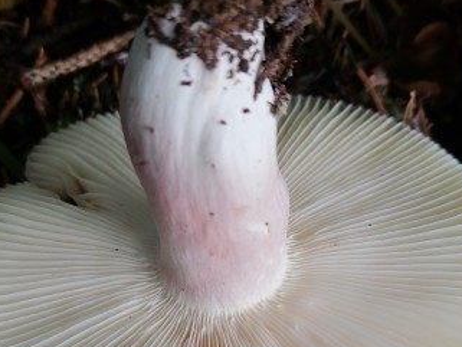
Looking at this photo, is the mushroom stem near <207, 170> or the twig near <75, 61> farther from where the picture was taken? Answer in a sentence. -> Comparing how far the mushroom stem near <207, 170> and the twig near <75, 61> are from the camera, the farther is the twig.
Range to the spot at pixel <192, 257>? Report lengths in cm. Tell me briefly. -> The spot at pixel <192, 257> sits 20 cm from the camera.
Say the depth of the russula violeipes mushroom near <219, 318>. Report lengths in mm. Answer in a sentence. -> The russula violeipes mushroom near <219, 318> sits 209 mm from the camera.
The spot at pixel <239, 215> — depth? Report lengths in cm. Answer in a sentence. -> The spot at pixel <239, 215> is at a depth of 20 cm.
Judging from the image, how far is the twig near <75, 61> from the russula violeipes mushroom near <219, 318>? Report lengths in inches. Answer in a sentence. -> As the crow flies, the twig near <75, 61> to the russula violeipes mushroom near <219, 318> is 3 in.
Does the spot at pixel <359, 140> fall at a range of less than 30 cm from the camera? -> Yes
